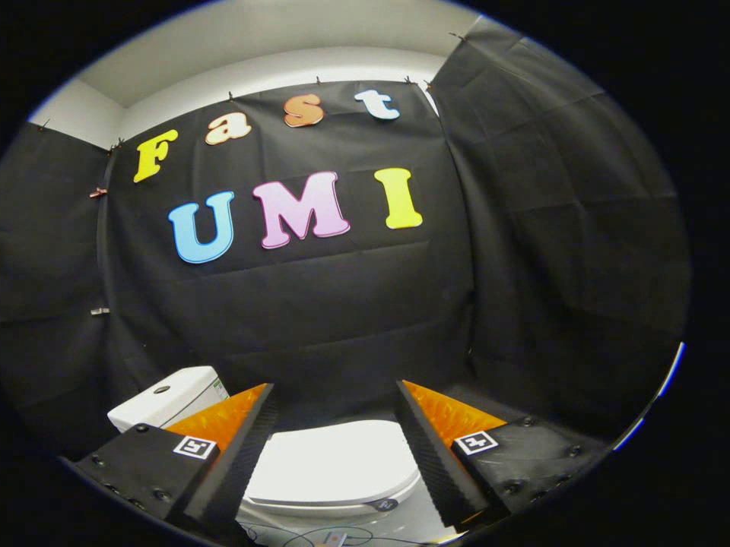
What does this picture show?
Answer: A fisheye view past two open gripper jaws shows a white toilet with its lid closed, in front of black cloth hung with colourful letters.
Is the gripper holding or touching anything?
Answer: No, the gripper's jaws are open and not holding anything.
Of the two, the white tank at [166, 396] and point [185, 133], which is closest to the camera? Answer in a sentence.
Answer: The white tank at [166, 396] is closer to the camera.
